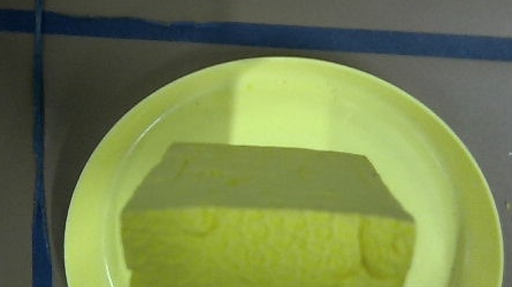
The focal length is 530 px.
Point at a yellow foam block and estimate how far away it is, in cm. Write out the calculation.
Position in the image: (270, 254)
Endpoints: (125, 257), (411, 257)
Span in pixels = 411 − 125 = 286 px
Actual span ≈ 5.9 cm
Distance = focal length × actual span / span in pixels = 530 × 5.9 / 286 = 10.9 cm
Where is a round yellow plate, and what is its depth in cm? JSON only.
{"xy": [303, 102], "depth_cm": 22.9}
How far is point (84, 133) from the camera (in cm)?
24.5
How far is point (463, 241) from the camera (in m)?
0.234
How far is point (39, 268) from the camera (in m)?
0.262
